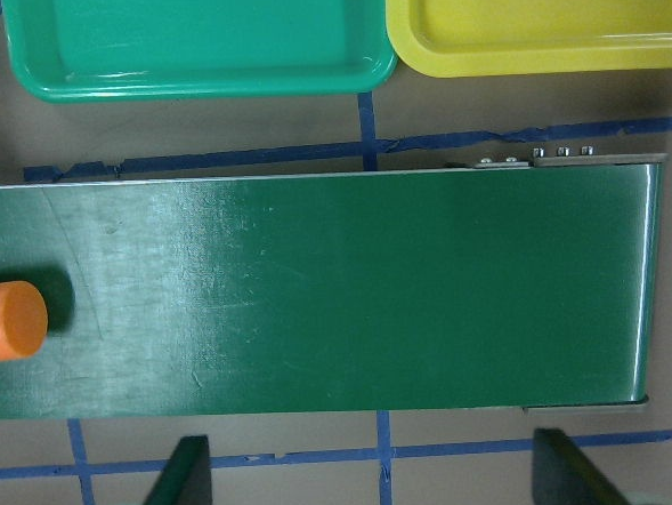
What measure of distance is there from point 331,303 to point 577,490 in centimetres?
21.5

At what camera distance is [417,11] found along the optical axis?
0.34 meters

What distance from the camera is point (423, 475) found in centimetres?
42.8

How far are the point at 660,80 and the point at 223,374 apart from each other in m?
0.35

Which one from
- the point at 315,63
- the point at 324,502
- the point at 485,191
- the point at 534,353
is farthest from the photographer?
the point at 324,502

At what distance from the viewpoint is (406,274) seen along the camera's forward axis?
32.1 centimetres

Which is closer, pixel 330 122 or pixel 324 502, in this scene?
pixel 330 122

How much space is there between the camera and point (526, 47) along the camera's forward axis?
338mm

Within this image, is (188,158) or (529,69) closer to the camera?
(529,69)

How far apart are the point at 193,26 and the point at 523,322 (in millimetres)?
288

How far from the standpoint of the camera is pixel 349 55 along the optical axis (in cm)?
35.9

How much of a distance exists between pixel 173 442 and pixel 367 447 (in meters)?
0.16

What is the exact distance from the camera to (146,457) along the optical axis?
1.403ft

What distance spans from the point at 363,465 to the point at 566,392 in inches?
6.85

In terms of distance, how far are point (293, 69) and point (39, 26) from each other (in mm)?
170

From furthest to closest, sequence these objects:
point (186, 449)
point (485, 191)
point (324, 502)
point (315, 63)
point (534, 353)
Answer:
1. point (324, 502)
2. point (315, 63)
3. point (534, 353)
4. point (485, 191)
5. point (186, 449)

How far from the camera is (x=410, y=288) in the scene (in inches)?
12.73

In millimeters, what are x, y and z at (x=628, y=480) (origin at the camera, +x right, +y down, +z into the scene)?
(236, 184, 429)

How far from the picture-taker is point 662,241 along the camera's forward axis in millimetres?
388

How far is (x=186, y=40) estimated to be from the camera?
0.36 m

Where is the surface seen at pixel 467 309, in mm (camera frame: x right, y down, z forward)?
(80, 35, 326)

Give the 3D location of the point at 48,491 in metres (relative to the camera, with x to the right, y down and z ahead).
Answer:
(-0.239, 0.199, 0.435)

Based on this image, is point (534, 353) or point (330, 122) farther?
point (330, 122)
